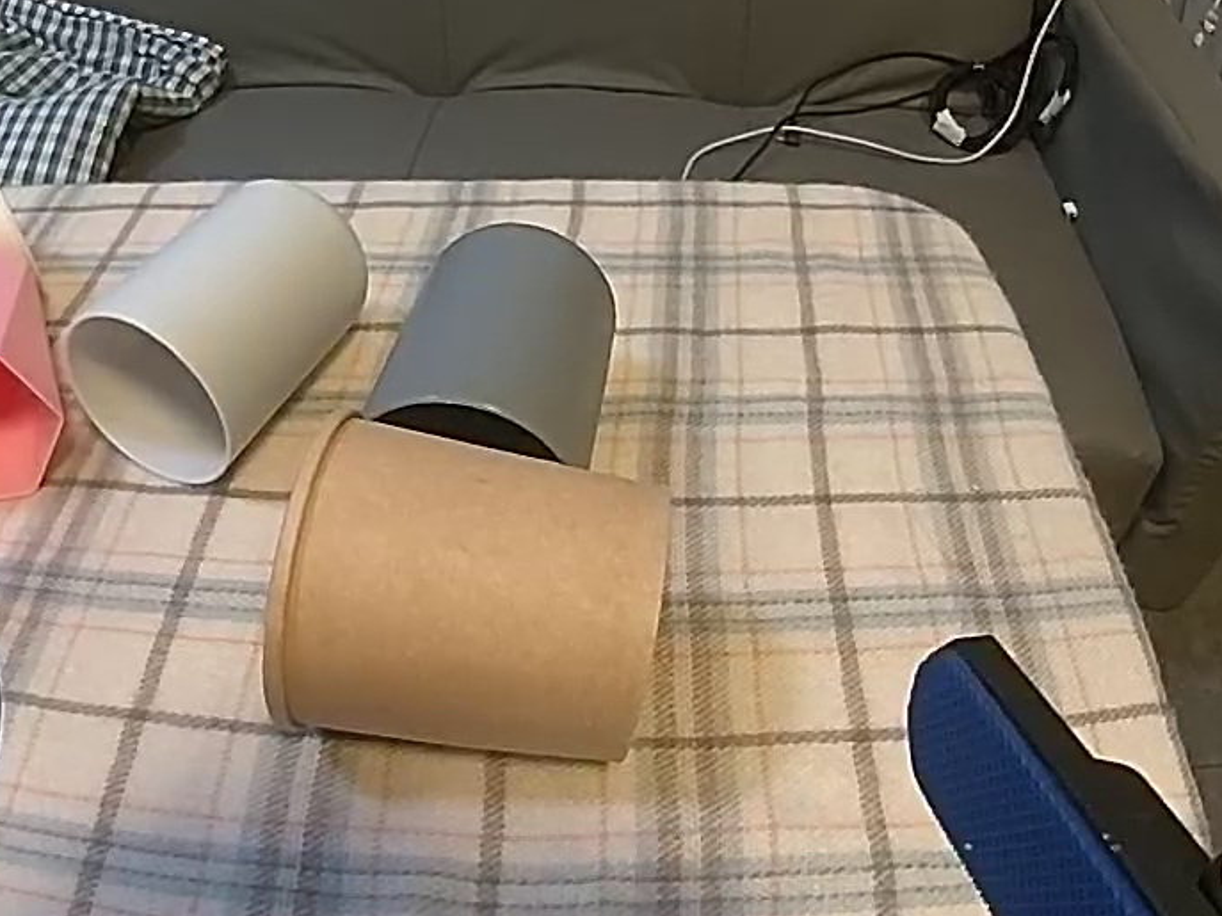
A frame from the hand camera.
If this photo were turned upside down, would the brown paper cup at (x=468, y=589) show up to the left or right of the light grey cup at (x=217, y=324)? left
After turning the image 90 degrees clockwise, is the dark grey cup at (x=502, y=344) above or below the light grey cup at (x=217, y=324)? below
